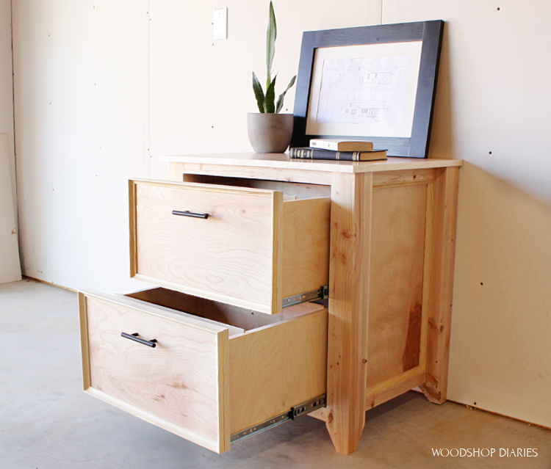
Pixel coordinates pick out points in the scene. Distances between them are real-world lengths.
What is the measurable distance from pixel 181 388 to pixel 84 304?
1.14 ft

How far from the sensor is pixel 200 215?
125 cm

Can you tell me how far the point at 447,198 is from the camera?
1.53 meters

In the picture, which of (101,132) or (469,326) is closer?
(469,326)

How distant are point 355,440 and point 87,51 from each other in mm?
1902

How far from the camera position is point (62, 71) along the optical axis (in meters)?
2.60

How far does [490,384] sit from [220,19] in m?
1.41

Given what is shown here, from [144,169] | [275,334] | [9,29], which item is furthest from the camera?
[9,29]

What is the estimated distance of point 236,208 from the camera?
120 cm

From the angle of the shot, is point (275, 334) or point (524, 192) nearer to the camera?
point (275, 334)

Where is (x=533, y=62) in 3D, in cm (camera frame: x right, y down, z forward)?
(61, -40, 142)

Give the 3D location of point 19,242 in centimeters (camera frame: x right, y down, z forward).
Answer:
(-126, 4, 297)

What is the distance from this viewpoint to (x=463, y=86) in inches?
60.6

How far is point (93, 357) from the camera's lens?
4.48 feet

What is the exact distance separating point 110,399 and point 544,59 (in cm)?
126

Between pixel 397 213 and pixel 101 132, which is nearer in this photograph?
pixel 397 213

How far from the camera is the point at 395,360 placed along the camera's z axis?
1512 millimetres

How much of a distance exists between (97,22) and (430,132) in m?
1.52

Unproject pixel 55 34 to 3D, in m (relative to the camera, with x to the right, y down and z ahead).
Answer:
(-0.95, -0.86, 2.60)

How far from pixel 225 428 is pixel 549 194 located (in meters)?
0.92

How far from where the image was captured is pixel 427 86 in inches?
60.7

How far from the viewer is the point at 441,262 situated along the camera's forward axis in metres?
1.55

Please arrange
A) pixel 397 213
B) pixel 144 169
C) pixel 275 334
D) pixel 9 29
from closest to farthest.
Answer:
pixel 275 334 → pixel 397 213 → pixel 144 169 → pixel 9 29
